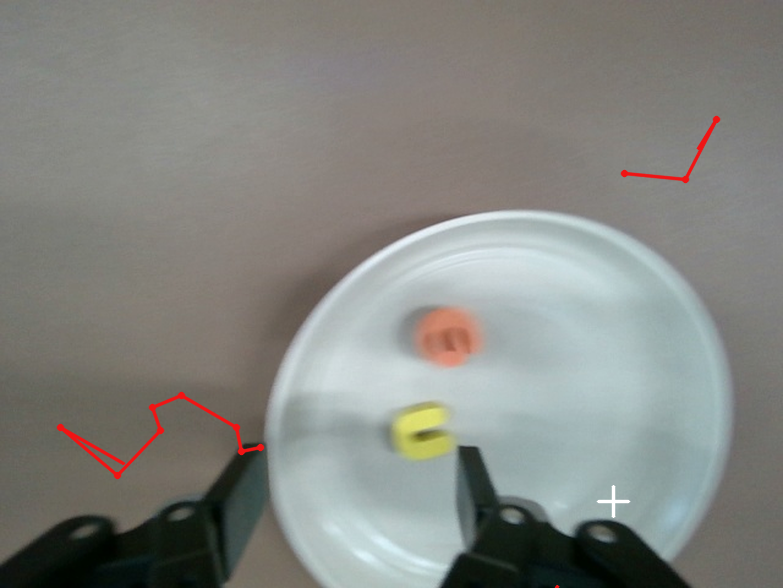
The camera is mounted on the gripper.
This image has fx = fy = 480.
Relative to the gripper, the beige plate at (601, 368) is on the right.
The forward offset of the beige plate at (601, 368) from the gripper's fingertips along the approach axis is 0.058 m.
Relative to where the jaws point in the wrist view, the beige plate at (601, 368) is 0.019 m up.
